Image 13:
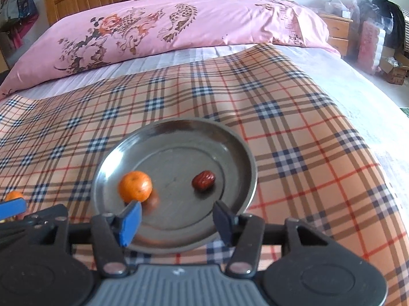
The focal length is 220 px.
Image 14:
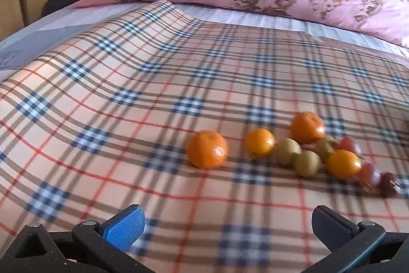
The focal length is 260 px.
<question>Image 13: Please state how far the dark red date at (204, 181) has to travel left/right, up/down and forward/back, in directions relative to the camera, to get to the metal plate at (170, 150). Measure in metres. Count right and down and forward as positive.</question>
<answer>-0.04, -0.04, +0.07</answer>
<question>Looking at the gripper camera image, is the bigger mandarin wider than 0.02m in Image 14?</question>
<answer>Yes</answer>
